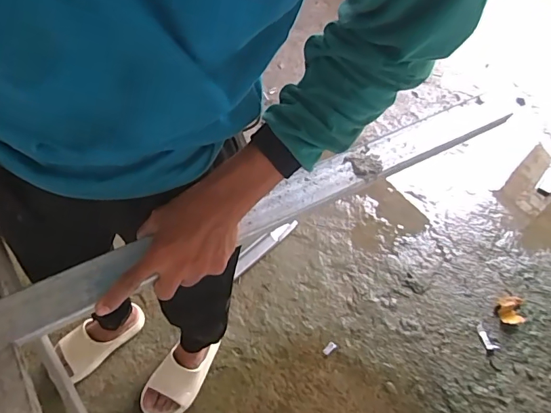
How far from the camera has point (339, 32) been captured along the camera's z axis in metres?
0.386

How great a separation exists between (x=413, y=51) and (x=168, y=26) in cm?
17.8

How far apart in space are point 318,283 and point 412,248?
0.323m

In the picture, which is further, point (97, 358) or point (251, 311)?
point (251, 311)

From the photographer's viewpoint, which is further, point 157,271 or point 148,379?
point 148,379

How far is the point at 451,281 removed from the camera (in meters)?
1.365

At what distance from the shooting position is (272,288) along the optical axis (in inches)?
51.38

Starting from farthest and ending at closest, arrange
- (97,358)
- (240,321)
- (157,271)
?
1. (240,321)
2. (97,358)
3. (157,271)

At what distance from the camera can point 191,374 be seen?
1.080 metres

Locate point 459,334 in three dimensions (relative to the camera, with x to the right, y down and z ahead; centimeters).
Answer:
(49.7, 34.8, 126.0)

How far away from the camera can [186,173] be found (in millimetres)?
426

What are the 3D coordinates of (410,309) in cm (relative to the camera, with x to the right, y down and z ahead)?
(37.8, 29.1, 130.1)

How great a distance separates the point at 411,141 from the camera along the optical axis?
566 mm

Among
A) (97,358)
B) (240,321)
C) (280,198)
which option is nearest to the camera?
(280,198)

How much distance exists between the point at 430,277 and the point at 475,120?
0.862 metres

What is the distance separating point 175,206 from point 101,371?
0.882 metres

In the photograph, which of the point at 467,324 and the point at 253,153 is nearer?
the point at 253,153

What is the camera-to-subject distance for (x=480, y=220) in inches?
58.52

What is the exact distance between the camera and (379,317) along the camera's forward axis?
127.8 cm

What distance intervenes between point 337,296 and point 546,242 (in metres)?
0.690

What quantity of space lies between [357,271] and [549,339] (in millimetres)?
512

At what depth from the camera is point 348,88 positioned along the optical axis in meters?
0.398

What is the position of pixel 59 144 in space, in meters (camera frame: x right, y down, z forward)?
(-0.179, -0.051, 0.361)
